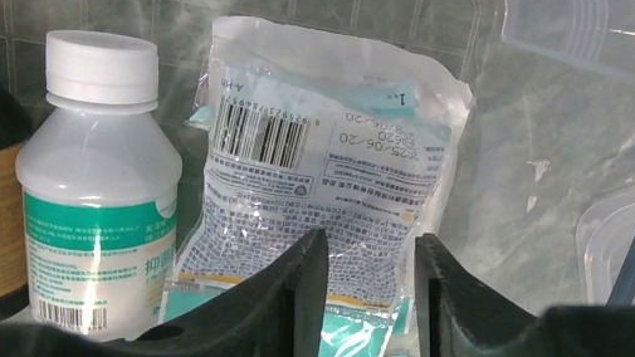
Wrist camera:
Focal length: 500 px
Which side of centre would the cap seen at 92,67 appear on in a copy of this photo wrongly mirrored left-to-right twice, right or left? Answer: Left
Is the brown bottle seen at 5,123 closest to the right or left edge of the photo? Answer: Left
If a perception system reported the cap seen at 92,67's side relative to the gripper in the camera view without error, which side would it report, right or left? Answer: Left
